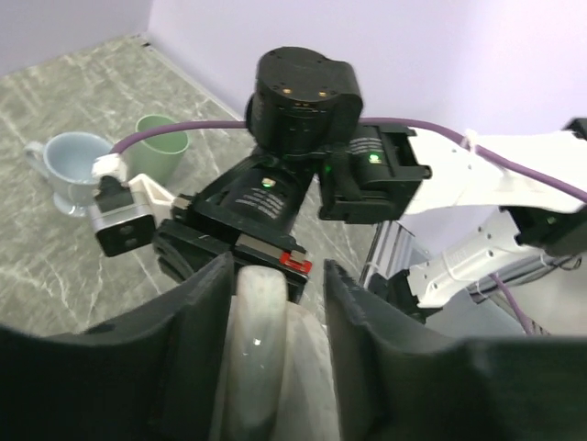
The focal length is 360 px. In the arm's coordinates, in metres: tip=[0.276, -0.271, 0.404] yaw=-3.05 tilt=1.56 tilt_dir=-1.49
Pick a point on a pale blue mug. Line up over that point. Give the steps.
Pale blue mug: at (64, 161)
Where the gripper would land: (135, 417)
Gap right in the picture ~ -0.176 m
Gap up in the picture ~ 0.271 m
Picture right, in the arm's axes = (cos(yaw), sin(yaw)) = (cos(-3.05), sin(-3.05)) = (-0.996, -0.091)
Picture up, in the arm's axes = (-sin(yaw), cos(yaw)) = (0.091, -0.996)
Move = gap right * picture right + gap up * picture up = -0.176 * (-0.996, -0.091) + 0.271 * (0.091, -0.996) = (0.200, -0.254) m
Target = tip + move = (0.276, -0.271) + (0.200, -0.254) = (0.476, -0.525) m
Length of the move = sqrt(0.200**2 + (-0.254)**2) = 0.323 m
Lined up before the move (within 0.02 m)? 0.323 >= 0.02, so no
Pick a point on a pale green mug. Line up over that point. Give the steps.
Pale green mug: at (156, 156)
Where the gripper would land: (135, 417)
Gap right in the picture ~ -0.071 m (measured in the arm's xy plane; from this camera angle, the point appears right of the landing spot)
Gap up in the picture ~ 0.317 m
Picture right, in the arm's axes = (cos(yaw), sin(yaw)) = (cos(-3.05), sin(-3.05)) = (-0.996, -0.091)
Picture up, in the arm's axes = (-sin(yaw), cos(yaw)) = (0.091, -0.996)
Move = gap right * picture right + gap up * picture up = -0.071 * (-0.996, -0.091) + 0.317 * (0.091, -0.996) = (0.100, -0.309) m
Target = tip + move = (0.276, -0.271) + (0.100, -0.309) = (0.376, -0.580) m
Length of the move = sqrt(0.100**2 + (-0.309)**2) = 0.325 m
Lined up before the move (within 0.02 m)? 0.325 >= 0.02, so no
